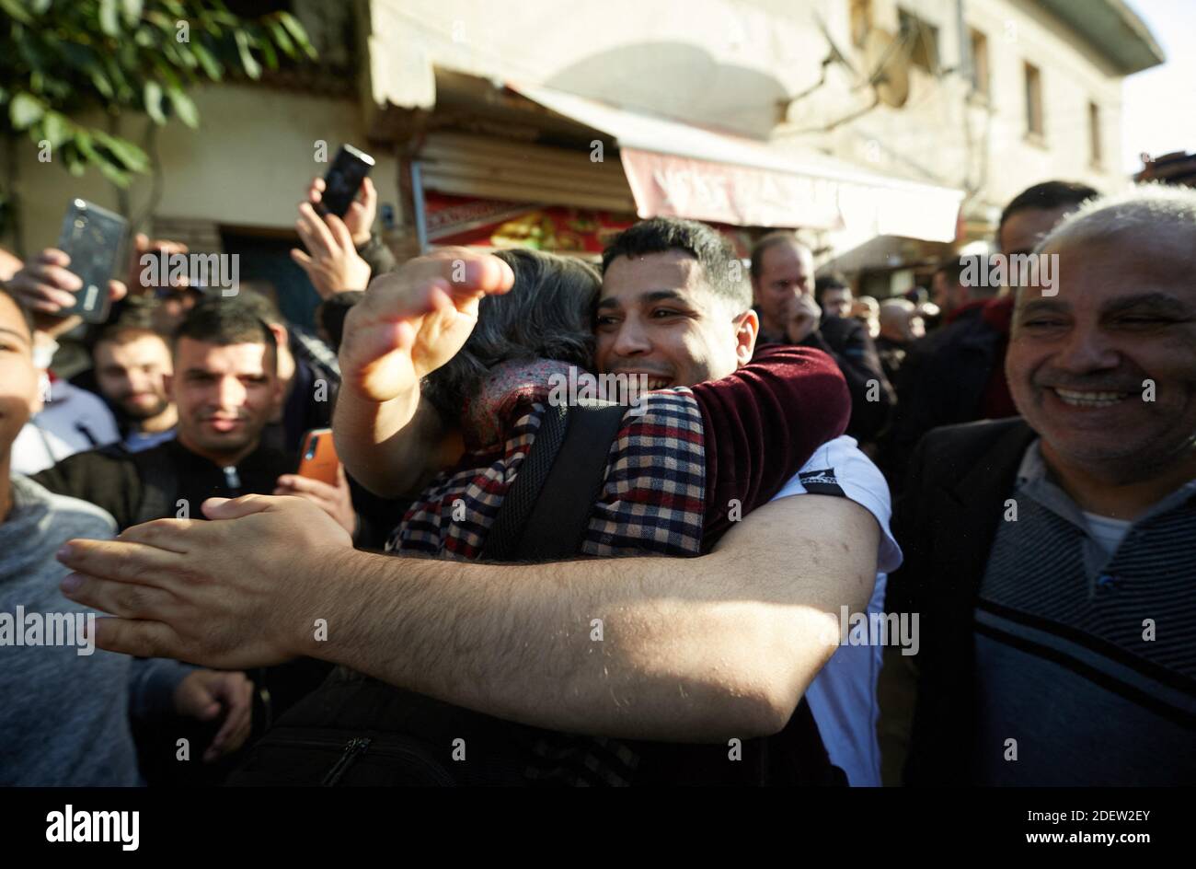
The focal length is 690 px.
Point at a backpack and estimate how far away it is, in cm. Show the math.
Position in the image: (489, 745)
Edges: (226, 783), (805, 701)
Size in pixels = √((805 - 226)² + (783 - 701)²) = 585 px
Real size ≈ 40.1 cm
Distance from the camera = focal length · real size / size in pixels = 690 · 40.1 / 585 = 47.3 cm
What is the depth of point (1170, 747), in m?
0.547
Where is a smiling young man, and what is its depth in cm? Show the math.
Position in the image: (506, 617)
Edges: (75, 545), (865, 598)
Size in pixels = √((865 - 75)² + (598 - 545)²) = 792 px
Real size ≈ 48.8 cm
Distance from the camera = focal length · real size / size in pixels = 690 · 48.8 / 792 = 42.5 cm
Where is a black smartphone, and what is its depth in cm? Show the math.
Position in the image: (92, 255)
Edges: (91, 202), (91, 322)
Size in pixels = 322 - 202 = 120 px
Real size ≈ 14.7 cm
Distance from the camera = focal length · real size / size in pixels = 690 · 14.7 / 120 = 84.5 cm
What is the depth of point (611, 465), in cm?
48.9
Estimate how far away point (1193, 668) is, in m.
0.547
